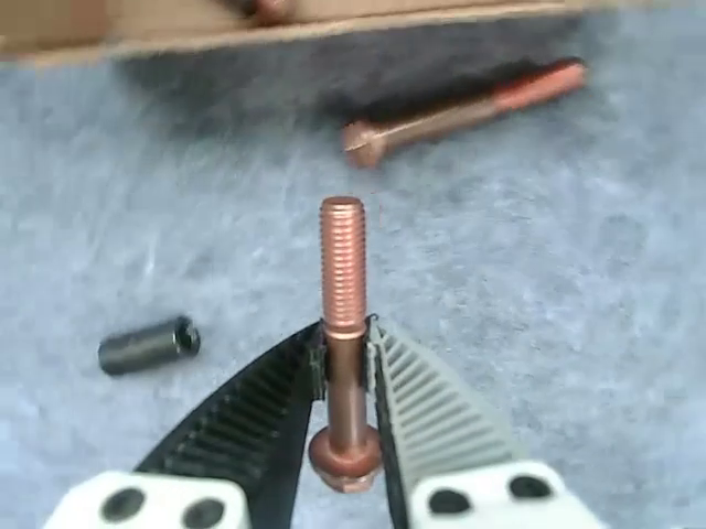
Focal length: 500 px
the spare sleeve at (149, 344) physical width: 1.6 centimetres
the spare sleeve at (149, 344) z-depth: 19.0 centimetres
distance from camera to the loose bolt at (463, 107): 16.2 centimetres
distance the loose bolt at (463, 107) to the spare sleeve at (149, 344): 14.2 centimetres
